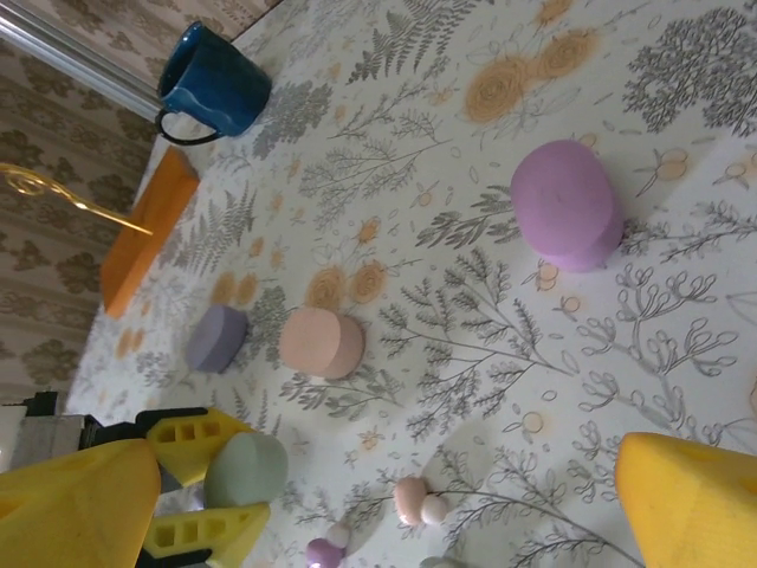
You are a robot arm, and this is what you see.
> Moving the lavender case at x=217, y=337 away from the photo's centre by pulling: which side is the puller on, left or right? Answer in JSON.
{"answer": "left"}
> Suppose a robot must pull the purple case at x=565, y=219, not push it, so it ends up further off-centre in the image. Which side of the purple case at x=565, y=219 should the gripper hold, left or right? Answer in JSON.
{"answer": "right"}
